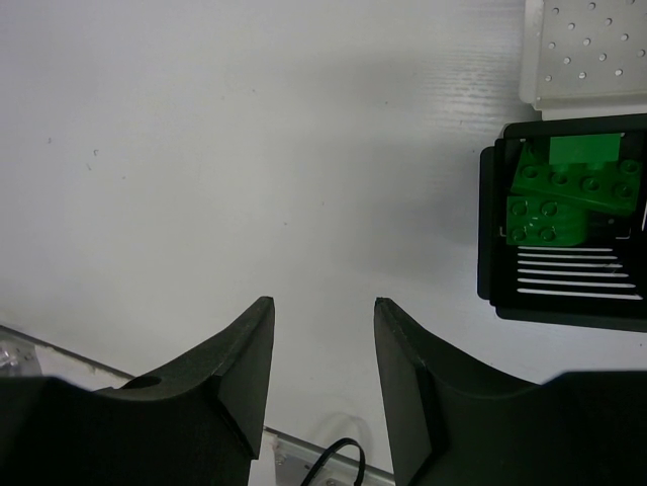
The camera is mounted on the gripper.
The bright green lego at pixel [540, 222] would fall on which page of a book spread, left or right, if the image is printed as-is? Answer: Right.
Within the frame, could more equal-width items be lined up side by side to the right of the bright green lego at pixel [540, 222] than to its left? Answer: No.
